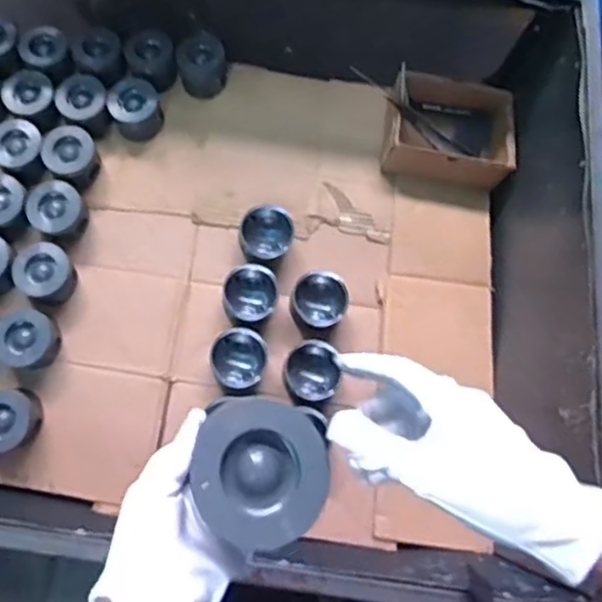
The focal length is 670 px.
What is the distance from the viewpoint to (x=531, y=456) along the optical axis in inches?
16.24

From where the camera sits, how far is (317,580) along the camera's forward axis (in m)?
0.739

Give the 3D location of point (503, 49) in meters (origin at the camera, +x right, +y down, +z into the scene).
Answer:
(0.311, -0.392, 1.008)

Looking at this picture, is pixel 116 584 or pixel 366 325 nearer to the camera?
pixel 116 584

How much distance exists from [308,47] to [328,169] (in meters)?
0.214

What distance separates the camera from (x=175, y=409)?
1053mm

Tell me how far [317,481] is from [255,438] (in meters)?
0.049

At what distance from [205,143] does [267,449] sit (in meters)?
0.778

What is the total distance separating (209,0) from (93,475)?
775 millimetres

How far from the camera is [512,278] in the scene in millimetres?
1053

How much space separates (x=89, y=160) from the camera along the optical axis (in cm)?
104.2

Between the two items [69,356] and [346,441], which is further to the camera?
[69,356]

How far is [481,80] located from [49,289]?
767 millimetres

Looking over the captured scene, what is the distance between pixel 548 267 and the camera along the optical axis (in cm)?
94.0

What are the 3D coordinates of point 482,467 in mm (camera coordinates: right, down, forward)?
(98, 87, 403)

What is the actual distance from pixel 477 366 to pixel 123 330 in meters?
0.554

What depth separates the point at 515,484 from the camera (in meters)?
0.397

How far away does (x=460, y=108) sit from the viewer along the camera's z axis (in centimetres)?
113.9

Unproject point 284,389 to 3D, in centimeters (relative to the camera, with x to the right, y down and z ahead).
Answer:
(-3.0, 12.6, 106.2)

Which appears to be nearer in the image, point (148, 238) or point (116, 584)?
point (116, 584)

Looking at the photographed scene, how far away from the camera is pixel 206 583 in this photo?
44.0cm
